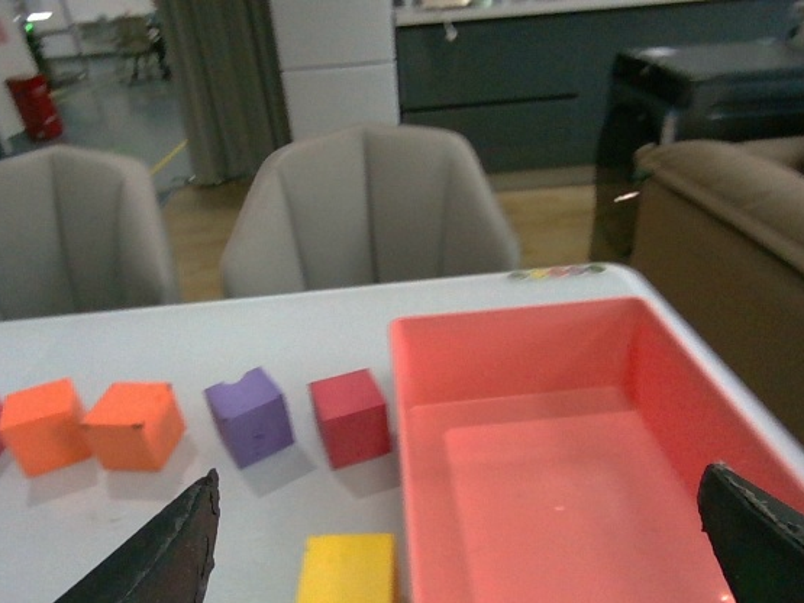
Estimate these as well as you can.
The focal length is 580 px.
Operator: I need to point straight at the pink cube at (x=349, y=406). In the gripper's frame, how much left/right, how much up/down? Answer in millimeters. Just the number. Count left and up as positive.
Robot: [42, -220]
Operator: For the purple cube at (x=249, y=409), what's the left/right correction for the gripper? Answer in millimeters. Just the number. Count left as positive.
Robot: 132
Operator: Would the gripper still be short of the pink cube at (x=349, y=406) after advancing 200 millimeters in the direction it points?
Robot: yes
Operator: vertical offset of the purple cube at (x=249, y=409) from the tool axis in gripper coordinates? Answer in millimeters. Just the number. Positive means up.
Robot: -231
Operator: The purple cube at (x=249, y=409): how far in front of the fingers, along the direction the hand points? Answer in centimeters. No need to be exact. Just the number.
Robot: 35
